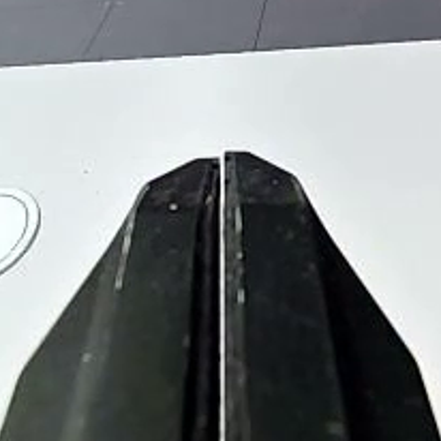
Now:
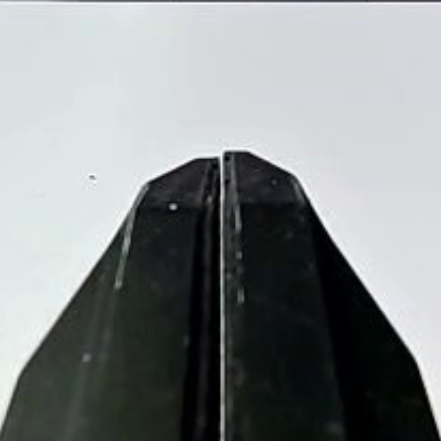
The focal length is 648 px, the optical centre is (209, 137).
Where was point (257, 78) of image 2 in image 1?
[424, 124]
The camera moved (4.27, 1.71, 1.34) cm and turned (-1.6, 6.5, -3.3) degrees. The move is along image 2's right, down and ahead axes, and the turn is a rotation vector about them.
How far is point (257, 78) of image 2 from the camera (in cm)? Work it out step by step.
Match in image 1: (424, 124)
Lens distortion: small
Without the rotation = (424, 124) rotated by (1.6, -6.5, 3.3) degrees = (346, 117)
Shift in x = 346 - 257 = 89 px
Pixels from centre = 346 - 209 = 137 px
Depth = (focal length * move right - pixels from centre * move ahead) / shift = (648 * 4.27 - 137 * 1.34) / 89 = (2766.96 - 183.58) / 89 = 2583.38 / 89 = 29.0 cm
